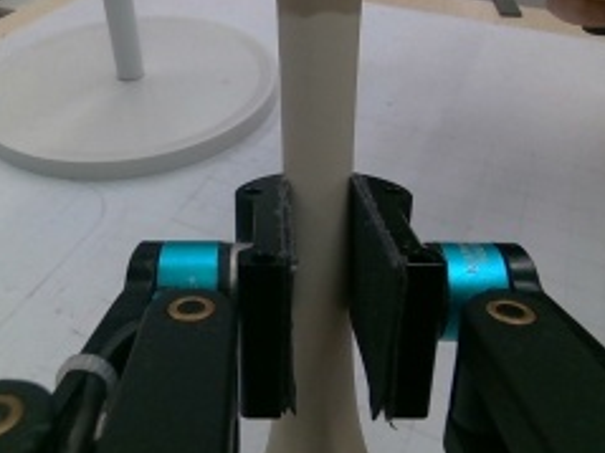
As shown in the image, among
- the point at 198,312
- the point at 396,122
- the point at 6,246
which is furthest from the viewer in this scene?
the point at 396,122

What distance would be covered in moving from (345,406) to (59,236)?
0.213 m

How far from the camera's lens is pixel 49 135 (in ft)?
1.051

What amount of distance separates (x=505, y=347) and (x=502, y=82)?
380 mm

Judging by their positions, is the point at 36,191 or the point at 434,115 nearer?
the point at 36,191

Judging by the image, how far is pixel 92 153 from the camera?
30.7cm

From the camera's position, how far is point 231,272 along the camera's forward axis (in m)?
0.076

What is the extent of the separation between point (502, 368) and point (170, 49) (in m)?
0.393

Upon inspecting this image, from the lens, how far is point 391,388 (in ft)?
0.269

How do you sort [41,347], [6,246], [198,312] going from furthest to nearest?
1. [6,246]
2. [41,347]
3. [198,312]

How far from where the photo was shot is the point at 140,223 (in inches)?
11.22

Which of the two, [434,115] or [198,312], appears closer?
[198,312]

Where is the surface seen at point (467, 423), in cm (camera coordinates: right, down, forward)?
(2.2, 2.7, 7.8)

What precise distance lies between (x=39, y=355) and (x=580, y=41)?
46.4 cm

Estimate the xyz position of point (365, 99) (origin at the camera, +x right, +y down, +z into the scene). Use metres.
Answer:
(0.043, -0.088, 0.383)

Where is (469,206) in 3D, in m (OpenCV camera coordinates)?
(0.090, -0.011, 0.304)

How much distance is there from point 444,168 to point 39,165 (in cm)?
23.7

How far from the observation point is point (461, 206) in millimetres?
304

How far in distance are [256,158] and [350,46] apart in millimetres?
246

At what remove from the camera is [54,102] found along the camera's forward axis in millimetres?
348

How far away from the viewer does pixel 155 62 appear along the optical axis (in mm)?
392

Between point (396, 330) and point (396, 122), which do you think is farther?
point (396, 122)

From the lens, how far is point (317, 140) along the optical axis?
8.6 centimetres
